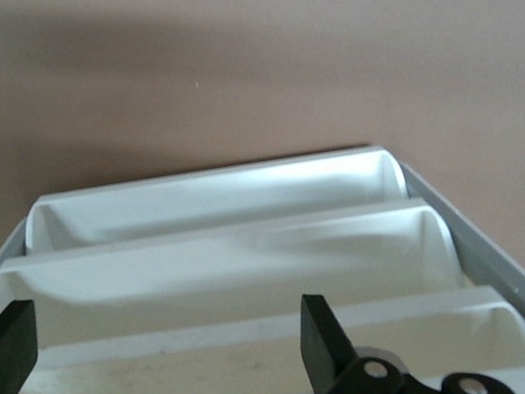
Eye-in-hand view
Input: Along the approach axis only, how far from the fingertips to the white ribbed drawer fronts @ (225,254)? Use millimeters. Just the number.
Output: 88
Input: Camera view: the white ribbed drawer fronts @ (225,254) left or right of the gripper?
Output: right
